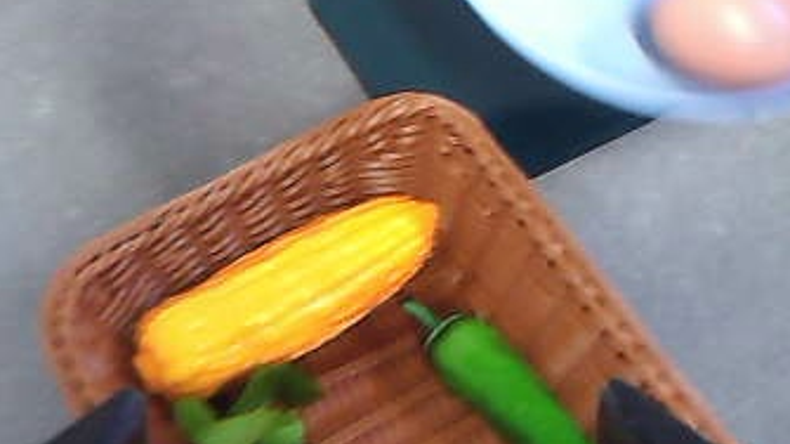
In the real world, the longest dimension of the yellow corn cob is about 14 centimetres.
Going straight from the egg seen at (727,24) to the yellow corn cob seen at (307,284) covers 21 centimetres.
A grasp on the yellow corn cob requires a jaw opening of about 5 centimetres.
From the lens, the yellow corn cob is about 43 centimetres away.
